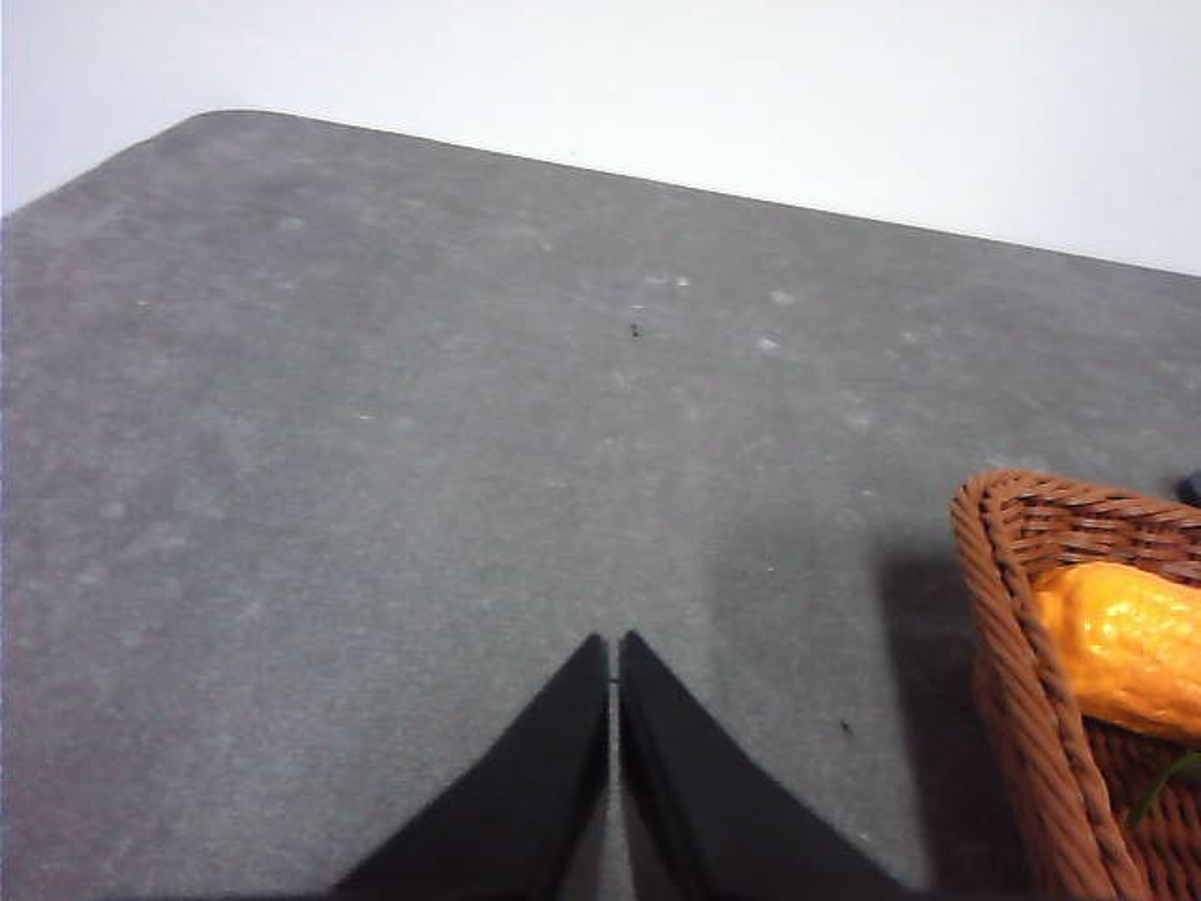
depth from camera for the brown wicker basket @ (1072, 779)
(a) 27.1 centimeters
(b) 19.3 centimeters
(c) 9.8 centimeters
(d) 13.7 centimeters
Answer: (b) 19.3 centimeters
